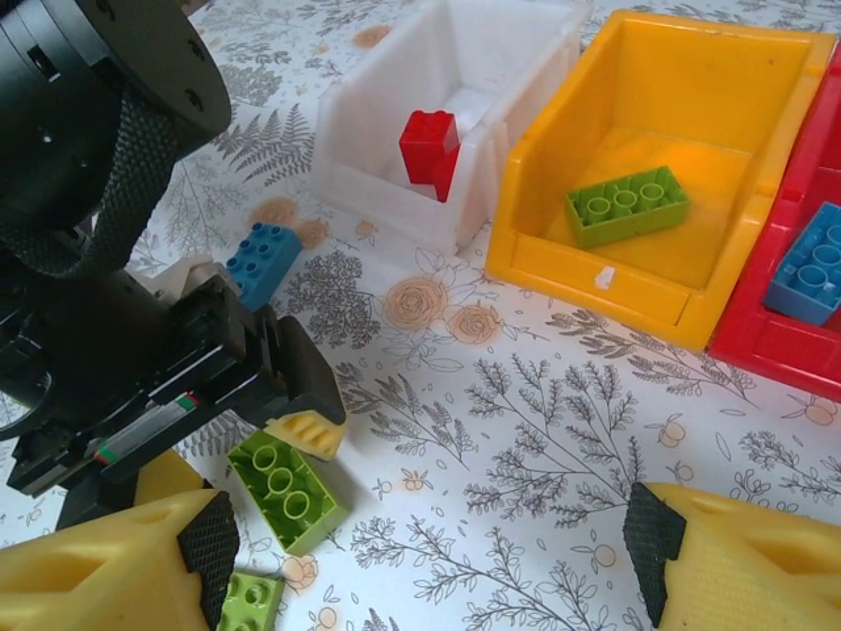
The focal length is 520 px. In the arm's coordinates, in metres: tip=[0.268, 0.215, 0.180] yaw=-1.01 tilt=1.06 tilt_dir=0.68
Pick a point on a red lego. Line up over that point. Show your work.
Red lego: pixel (431, 143)
Spot straight below the gripper: (502, 604)
Error right in the picture: about -0.018 m
Error up in the picture: about 0.263 m
Picture right, in the arm's axes = (cos(yaw), sin(yaw)) = (cos(-1.01), sin(-1.01)) = (0.532, -0.847)
Picture up, in the arm's axes = (-sin(yaw), cos(yaw)) = (0.847, 0.532)
Move = error right * picture right + error up * picture up = -0.018 * (0.532, -0.847) + 0.263 * (0.847, 0.532) = (0.213, 0.155) m
New position = tip + move = (0.268, 0.215) + (0.213, 0.155) = (0.481, 0.370) m
Length of the move = sqrt(0.213^2 + 0.155^2) = 0.263 m
Lined up already (within 0.02 m)? 0.263 >= 0.02, so no
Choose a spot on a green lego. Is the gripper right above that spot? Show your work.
Green lego: pixel (628, 204)
Spot straight below the gripper: (502, 604)
Error right in the picture: about 0.099 m
Error up in the picture: about 0.210 m
Picture right, in the arm's axes = (cos(yaw), sin(yaw)) = (cos(-1.01), sin(-1.01)) = (0.532, -0.847)
Picture up, in the arm's axes = (-sin(yaw), cos(yaw)) = (0.847, 0.532)
Move = error right * picture right + error up * picture up = 0.099 * (0.532, -0.847) + 0.210 * (0.847, 0.532) = (0.231, 0.028) m
New position = tip + move = (0.268, 0.215) + (0.231, 0.028) = (0.499, 0.243) m
Length of the move = sqrt(0.231^2 + 0.028^2) = 0.233 m
Lined up (within 0.02 m)? 0.233 >= 0.02, so no
